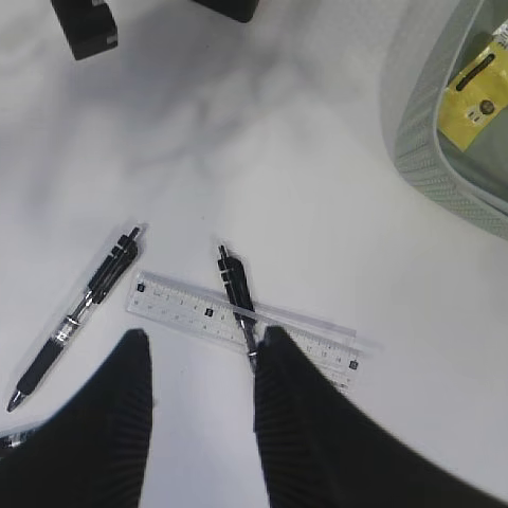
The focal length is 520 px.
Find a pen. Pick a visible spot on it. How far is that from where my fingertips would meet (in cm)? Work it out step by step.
Where the fingertips would meet: at (201, 342), depth ≈ 12.1 cm
Pen: at (123, 254), depth ≈ 34.9 cm
Forward = object depth − fingertip depth = 34.9 − 12.1 = 22.8 cm
Right of the fingertips ≈ -5.5 cm
Down from the fingertips ≈ -1.1 cm
Total distance = √(forward² + right² + down²) = √(22.8² + (-5.5)² + (-1.1)²) = 23.5 cm
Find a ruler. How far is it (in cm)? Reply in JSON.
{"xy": [196, 311], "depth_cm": 35.5}
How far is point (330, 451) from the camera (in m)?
0.072
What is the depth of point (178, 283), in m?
0.358
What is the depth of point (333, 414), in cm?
8.2
